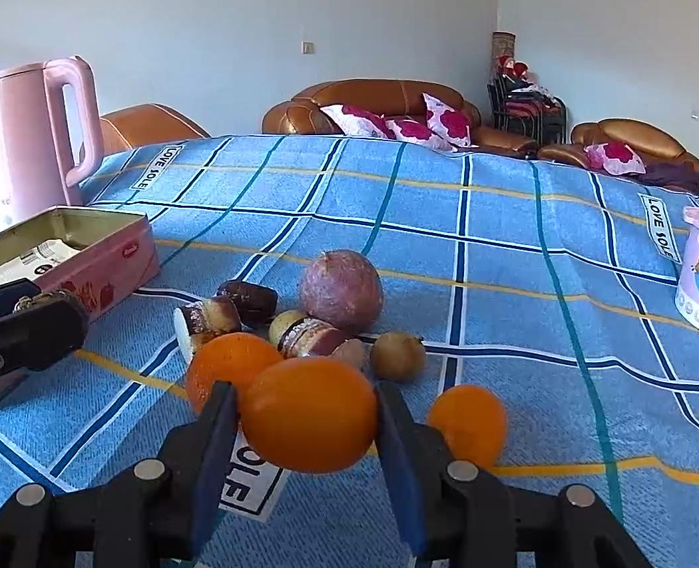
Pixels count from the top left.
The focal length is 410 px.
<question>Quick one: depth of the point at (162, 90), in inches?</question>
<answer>81.0 in</answer>
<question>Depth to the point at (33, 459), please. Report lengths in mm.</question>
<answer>133 mm</answer>
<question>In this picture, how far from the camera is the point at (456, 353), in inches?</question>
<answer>8.7 in</answer>
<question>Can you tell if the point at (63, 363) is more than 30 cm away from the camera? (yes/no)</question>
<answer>no</answer>
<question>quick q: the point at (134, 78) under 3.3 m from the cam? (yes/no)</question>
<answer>yes</answer>
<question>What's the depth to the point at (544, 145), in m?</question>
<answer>3.327 m</answer>
